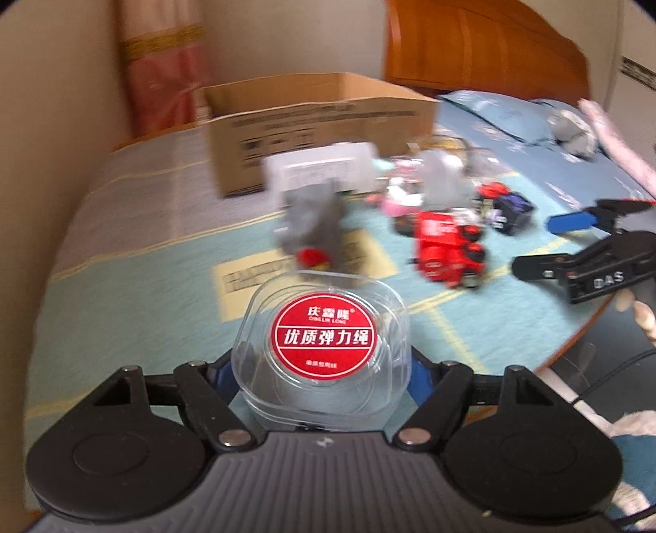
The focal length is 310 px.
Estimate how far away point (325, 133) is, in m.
0.265
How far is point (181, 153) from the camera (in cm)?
35.3
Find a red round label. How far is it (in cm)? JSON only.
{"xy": [322, 335], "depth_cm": 12.3}
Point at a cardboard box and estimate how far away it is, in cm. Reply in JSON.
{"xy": [263, 117], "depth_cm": 23.0}
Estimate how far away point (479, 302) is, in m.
0.188
